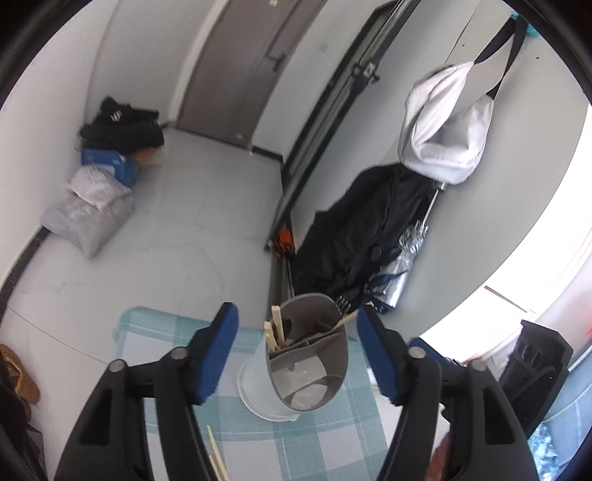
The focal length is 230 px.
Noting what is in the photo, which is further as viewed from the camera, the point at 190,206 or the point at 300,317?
the point at 190,206

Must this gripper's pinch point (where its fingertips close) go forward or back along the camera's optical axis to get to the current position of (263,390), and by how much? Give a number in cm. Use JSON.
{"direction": "forward", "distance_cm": 8.0}

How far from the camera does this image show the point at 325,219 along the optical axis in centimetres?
65.4

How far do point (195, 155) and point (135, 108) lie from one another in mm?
828

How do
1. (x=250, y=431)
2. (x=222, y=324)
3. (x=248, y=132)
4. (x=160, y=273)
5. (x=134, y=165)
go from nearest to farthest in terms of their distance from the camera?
(x=222, y=324) → (x=250, y=431) → (x=160, y=273) → (x=134, y=165) → (x=248, y=132)

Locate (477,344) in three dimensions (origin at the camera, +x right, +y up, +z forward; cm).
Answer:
(73.7, -37.4, 65.0)

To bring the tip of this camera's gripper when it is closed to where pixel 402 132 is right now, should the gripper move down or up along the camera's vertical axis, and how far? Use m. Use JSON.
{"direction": "up", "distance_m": 0.257}

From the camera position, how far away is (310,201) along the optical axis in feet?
3.743

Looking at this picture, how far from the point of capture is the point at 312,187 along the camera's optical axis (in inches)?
45.45

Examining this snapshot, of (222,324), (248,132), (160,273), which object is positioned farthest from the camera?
(248,132)

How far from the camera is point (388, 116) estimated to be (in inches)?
26.44

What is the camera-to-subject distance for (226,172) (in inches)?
63.77

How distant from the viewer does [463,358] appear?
756 mm

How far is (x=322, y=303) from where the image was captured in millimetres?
249

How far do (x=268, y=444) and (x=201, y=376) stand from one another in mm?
278

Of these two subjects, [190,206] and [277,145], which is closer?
[190,206]

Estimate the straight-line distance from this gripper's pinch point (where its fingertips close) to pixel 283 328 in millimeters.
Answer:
107

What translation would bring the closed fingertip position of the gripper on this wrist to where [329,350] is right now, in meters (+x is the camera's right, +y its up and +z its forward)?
(0.043, -0.090, 0.139)

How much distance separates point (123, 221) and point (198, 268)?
1.473 feet

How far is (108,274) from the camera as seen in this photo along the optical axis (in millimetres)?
654

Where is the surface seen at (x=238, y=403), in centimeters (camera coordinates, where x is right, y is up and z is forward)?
(-8.1, -21.4, 26.4)

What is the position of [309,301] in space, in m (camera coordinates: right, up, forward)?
(0.015, -0.052, 0.240)

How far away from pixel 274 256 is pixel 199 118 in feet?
5.845

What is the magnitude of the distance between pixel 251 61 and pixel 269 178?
1.213m

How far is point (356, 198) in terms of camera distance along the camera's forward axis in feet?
1.808

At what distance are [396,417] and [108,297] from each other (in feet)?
3.042

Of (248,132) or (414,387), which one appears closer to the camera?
(414,387)
